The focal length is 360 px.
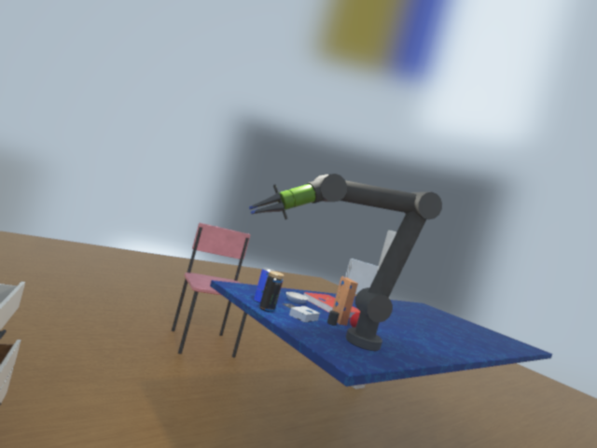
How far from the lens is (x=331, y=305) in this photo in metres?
1.568

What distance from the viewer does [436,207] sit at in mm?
1193

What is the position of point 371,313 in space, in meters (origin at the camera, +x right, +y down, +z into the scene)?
(0.239, 0.290, 1.163)

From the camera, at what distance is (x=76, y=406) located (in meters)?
1.592

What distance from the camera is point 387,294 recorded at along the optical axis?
1.192 meters

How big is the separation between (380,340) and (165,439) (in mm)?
1063

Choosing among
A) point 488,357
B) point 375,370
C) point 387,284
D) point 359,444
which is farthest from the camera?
point 359,444

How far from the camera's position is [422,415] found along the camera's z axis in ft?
7.975

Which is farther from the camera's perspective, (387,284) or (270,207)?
(387,284)

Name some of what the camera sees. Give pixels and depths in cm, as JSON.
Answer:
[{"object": "box", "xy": [344, 300], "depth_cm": 140.0}, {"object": "jar", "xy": [271, 291], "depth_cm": 128.5}]

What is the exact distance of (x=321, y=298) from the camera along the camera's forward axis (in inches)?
65.79

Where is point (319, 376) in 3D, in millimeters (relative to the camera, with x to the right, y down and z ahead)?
(154, 1117, 2614)

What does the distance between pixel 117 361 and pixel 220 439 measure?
833 millimetres

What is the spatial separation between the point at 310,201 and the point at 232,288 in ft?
1.904

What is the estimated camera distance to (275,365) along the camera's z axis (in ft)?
8.533

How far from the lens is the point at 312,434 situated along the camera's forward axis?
6.133 feet

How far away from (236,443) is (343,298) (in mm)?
879

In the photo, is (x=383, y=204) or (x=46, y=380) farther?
(x=46, y=380)
